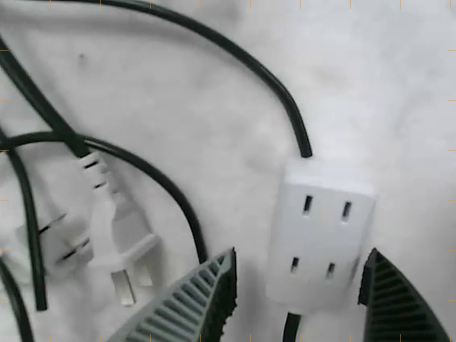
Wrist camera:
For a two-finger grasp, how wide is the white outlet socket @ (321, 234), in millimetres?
33

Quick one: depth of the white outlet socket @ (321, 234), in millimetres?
127

